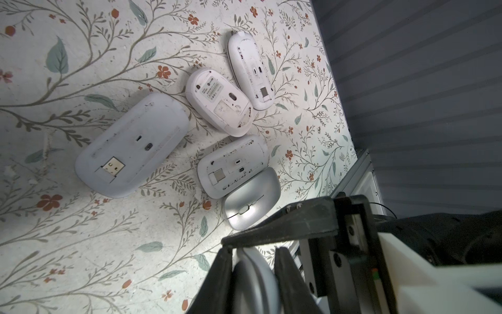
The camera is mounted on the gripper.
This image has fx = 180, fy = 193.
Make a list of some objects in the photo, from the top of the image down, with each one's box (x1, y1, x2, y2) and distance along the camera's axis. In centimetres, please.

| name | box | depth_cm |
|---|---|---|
| white computer mouse | [227, 31, 275, 110] | 26.7 |
| white computer mouse | [186, 68, 254, 137] | 23.0 |
| white computer mouse | [75, 93, 189, 198] | 16.4 |
| white computer mouse | [197, 135, 269, 199] | 22.4 |

